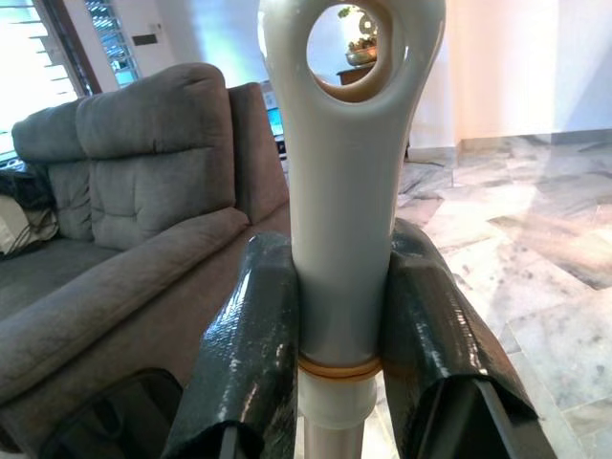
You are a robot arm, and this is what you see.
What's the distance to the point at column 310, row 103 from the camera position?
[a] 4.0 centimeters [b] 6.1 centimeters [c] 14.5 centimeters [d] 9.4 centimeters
b

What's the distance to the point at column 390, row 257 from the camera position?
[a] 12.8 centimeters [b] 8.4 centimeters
b

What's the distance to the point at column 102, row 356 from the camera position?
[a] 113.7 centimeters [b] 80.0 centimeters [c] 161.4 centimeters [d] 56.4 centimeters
b

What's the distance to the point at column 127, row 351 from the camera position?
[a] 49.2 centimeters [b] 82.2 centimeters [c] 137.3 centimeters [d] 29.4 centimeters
b

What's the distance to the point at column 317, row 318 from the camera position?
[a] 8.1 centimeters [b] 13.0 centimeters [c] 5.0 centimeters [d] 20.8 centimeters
a

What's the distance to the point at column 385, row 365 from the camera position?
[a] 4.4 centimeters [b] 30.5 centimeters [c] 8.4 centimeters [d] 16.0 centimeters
c

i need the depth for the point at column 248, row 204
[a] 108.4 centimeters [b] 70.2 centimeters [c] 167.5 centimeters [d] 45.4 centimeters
a

